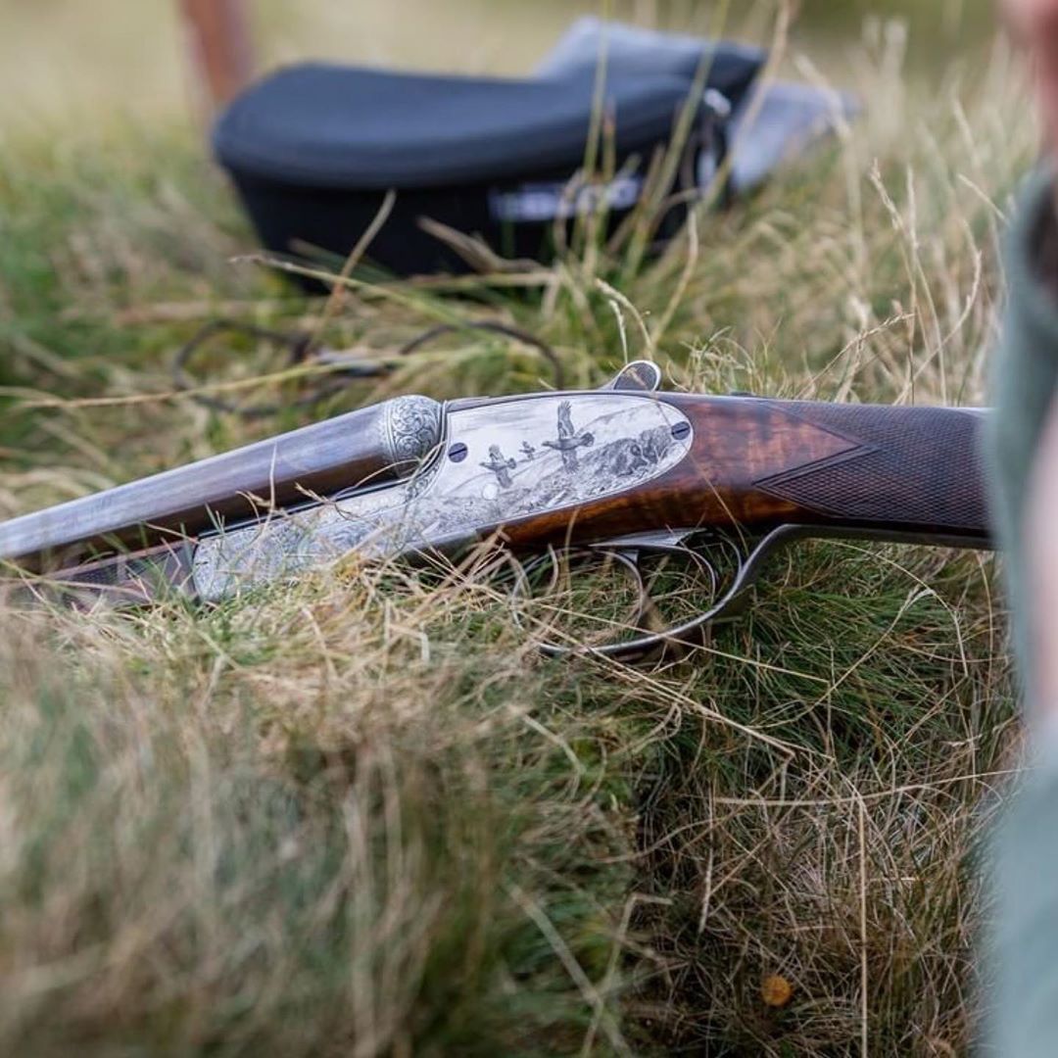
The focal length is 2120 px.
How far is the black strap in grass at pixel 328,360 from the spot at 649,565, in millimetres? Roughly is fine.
219
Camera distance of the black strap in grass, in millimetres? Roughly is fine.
811
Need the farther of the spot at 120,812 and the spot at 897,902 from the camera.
spot at 897,902
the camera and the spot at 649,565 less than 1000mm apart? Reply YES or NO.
YES
